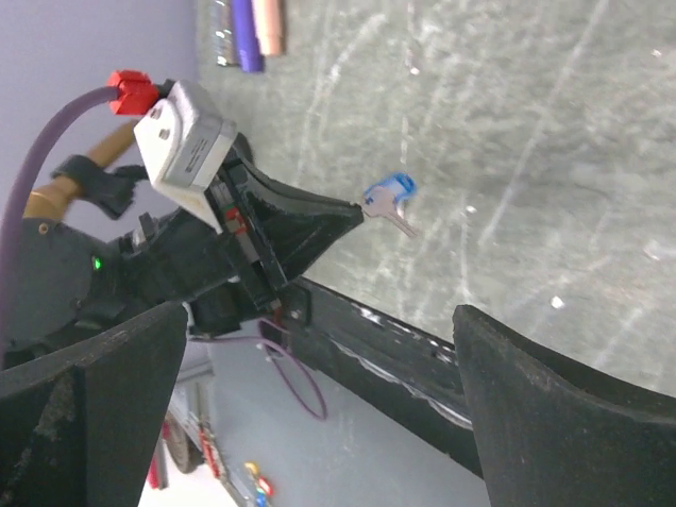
<question>Tell me which of the spot at (518,321) and the spot at (85,80) is more distant from the lens.</question>
<answer>The spot at (85,80)</answer>
<question>Give me the range from the camera to the spot at (641,82).</question>
<answer>About 29.4 cm</answer>
<question>How much distance separates the camera from the spot at (180,478)?</question>
<answer>About 143.1 cm</answer>
<question>Am I right that the spot at (643,21) is closer to the camera than the spot at (287,23), or not? Return a boolean.</question>
<answer>True</answer>
<question>Give the depth of the spot at (608,172) relative to the camera.</question>
<answer>About 31.7 cm</answer>
